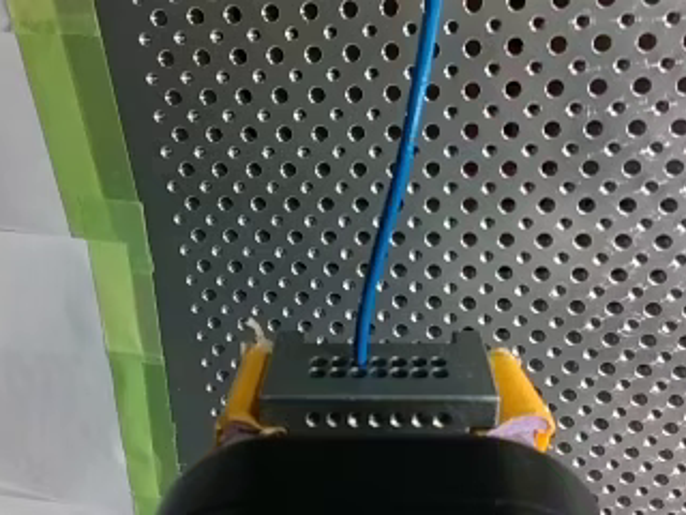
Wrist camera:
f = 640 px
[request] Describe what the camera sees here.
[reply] A shiny metal sheet full of round holes covers most of the view, with green tape and a white surface along the left side. At the bottom is a dark grey block with rows of holes, with orange pieces on either side of it and a black rounded shape in front. A blue cable runs from the top of the photo down to the block.
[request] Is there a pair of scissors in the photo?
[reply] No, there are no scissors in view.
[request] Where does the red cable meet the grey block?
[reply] The cable is blue, not red, and it meets the block at the face with rows of holes, left of the middle.
[request] Estimate the camera's range to pixel (33, 365). Use millimeters. Number only.
[reply] 465
[request] For this image, determine the depth of the point at (663, 215). Use millimeters. Number only.
[reply] 330
